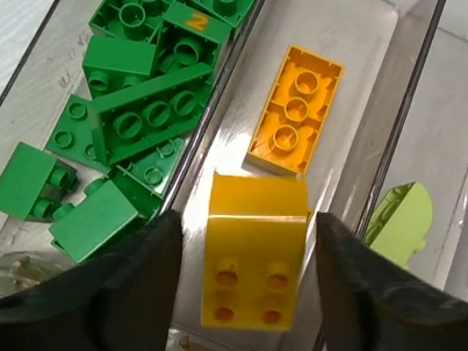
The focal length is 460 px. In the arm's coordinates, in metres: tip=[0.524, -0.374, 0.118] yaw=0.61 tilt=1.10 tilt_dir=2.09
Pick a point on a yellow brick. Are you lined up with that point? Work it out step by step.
Yellow brick: at (258, 215)
Where the gripper would land if it went straight down: (247, 221)
Error right in the image ≈ 0.001 m
Error up in the image ≈ -0.001 m
Image right, in the arm's axes = (cos(yaw), sin(yaw)) = (cos(0.61), sin(0.61)) = (0.820, 0.573)
Image up, in the arm's axes = (-sin(yaw), cos(yaw)) = (-0.573, 0.820)
Move = error right * image right + error up * image up = 0.001 * (0.820, 0.573) + (-0.001) * (-0.573, 0.820) = (0.001, 0.000) m
Goal = tip + move = (0.524, -0.374) + (0.001, 0.000) = (0.525, -0.374) m
Distance to move = sqrt(0.001^2 + 0.000^2) = 0.001 m
Lined up (within 0.02 m)? 0.001 < 0.02, so yes
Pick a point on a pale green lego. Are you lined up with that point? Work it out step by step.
Pale green lego: at (401, 221)
Where the gripper would land if it went straight down: (247, 221)
Error right in the image ≈ 0.083 m
Error up in the image ≈ 0.007 m
Image right, in the arm's axes = (cos(yaw), sin(yaw)) = (cos(0.61), sin(0.61)) = (0.820, 0.573)
Image up, in the arm's axes = (-sin(yaw), cos(yaw)) = (-0.573, 0.820)
Move = error right * image right + error up * image up = 0.083 * (0.820, 0.573) + 0.007 * (-0.573, 0.820) = (0.064, 0.053) m
Goal = tip + move = (0.524, -0.374) + (0.064, 0.053) = (0.588, -0.321) m
Distance to move = sqrt(0.064^2 + 0.053^2) = 0.083 m
Lined up (within 0.02 m)? 0.083 >= 0.02, so no
